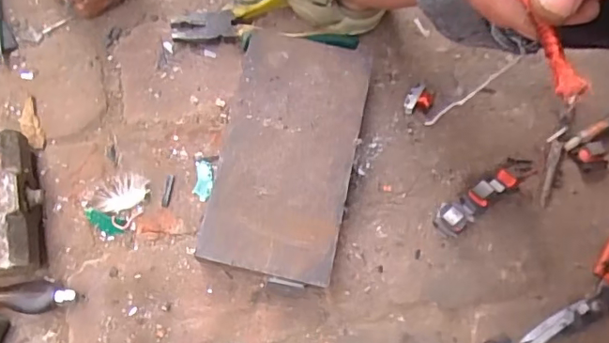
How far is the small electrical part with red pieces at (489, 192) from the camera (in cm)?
51.7
